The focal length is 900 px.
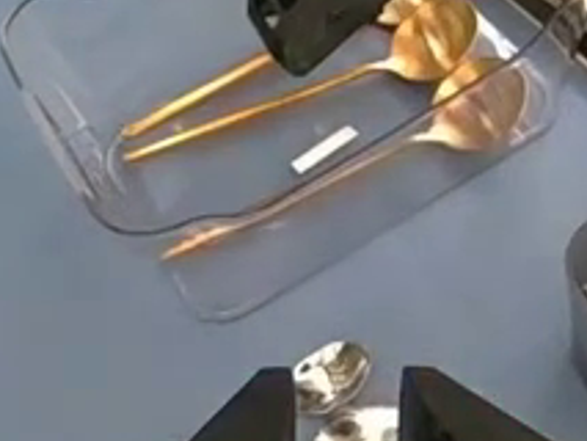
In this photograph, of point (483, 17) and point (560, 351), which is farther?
point (483, 17)

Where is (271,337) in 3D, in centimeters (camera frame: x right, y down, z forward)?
(-1.1, 5.7, 43.9)

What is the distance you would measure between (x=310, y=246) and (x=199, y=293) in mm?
61

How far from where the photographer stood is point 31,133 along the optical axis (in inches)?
21.18

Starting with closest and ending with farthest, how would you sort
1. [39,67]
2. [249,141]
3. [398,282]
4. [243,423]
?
[243,423] < [398,282] < [249,141] < [39,67]

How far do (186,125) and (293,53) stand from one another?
0.208 m

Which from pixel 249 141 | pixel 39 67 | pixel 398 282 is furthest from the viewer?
pixel 39 67

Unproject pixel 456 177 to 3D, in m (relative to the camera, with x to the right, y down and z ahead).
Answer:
(0.084, -0.022, 0.467)

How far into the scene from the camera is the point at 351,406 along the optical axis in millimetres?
412

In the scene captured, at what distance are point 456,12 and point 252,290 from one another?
18.6cm

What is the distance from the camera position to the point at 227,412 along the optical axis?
0.294ft

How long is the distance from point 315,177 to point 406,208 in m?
0.052

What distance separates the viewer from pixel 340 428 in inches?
15.88

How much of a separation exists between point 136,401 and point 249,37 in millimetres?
233

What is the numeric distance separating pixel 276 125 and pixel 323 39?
18.8 cm

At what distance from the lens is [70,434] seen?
16.93 inches

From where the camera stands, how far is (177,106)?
521mm

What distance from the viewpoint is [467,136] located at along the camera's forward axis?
465 mm

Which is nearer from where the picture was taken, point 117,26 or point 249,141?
point 249,141

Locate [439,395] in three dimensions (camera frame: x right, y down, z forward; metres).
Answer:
(0.015, 0.019, 0.094)

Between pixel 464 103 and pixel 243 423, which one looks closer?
pixel 243 423

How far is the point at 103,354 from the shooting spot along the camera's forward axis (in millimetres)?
450

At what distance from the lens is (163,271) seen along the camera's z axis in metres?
0.470
